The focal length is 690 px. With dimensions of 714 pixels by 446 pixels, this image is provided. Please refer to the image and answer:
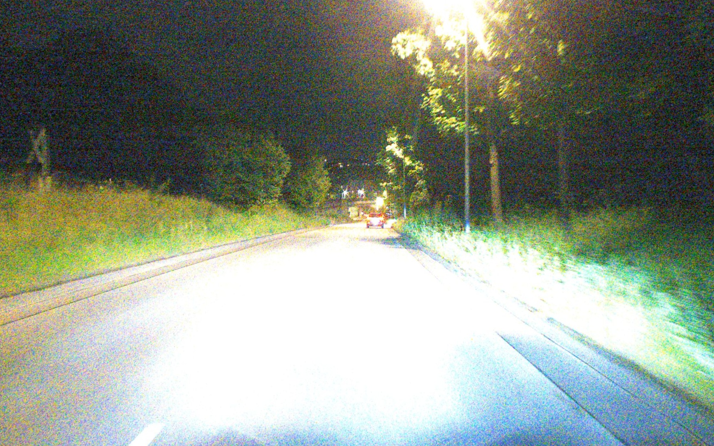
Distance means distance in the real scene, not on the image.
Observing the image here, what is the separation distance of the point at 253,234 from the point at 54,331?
2491cm

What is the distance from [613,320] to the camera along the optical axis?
281 inches

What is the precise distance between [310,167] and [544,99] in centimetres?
6091

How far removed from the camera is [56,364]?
6.96 meters

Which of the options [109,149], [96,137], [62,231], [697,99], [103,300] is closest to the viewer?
[103,300]

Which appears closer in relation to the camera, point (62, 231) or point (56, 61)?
point (62, 231)

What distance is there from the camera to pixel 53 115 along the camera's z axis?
43718 mm

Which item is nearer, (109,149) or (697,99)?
(697,99)

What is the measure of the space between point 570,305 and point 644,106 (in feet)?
44.1

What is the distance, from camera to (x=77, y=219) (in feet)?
61.0

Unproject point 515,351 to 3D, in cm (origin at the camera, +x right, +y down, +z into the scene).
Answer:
(178, 136, 775)

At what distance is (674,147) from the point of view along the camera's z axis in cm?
2094

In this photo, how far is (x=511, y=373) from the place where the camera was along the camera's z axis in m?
6.65

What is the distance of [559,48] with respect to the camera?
16215 millimetres

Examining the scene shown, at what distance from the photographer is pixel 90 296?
40.5 feet

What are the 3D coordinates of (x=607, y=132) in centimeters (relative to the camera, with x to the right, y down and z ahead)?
(1054, -364, 2889)

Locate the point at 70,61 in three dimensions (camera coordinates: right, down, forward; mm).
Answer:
(-21557, -11570, 52469)

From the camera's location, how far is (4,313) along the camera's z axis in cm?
1017

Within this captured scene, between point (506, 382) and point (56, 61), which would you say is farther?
point (56, 61)

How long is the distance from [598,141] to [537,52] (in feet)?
48.8

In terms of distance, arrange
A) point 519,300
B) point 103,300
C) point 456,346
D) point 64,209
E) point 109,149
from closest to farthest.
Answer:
point 456,346, point 519,300, point 103,300, point 64,209, point 109,149

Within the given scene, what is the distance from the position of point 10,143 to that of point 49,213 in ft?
87.9

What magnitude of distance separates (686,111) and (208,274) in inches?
568
